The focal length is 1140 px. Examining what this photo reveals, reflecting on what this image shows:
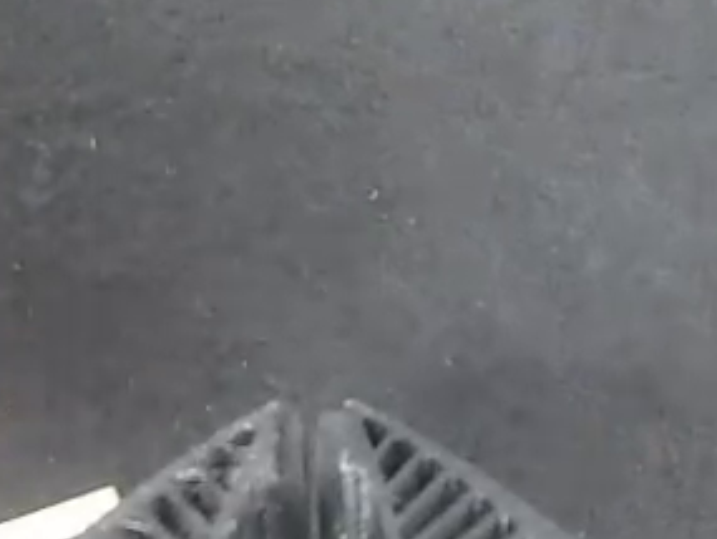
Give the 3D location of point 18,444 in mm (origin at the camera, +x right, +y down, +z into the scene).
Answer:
(-46, 24, 156)

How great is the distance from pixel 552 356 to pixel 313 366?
0.113 ft

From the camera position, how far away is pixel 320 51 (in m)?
0.176

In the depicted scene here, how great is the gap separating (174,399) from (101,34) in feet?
0.189

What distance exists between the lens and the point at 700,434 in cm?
16.1

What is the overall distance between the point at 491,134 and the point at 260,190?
36 millimetres

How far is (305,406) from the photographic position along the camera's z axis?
0.159 metres

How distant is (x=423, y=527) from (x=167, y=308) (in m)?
0.065

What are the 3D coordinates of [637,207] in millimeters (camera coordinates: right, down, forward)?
(42, -9, 171)

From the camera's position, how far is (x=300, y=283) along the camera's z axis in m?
0.165

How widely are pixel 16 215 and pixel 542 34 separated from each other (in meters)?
0.084

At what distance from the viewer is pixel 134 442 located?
0.157 m

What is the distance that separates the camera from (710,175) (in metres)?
0.173

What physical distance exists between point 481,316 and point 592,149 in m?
0.032

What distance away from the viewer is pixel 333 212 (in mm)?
168

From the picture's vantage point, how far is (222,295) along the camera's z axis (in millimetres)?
164

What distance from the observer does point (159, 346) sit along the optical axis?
161 millimetres

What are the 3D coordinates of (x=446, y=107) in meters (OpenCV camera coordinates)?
(0.013, -0.025, 0.174)
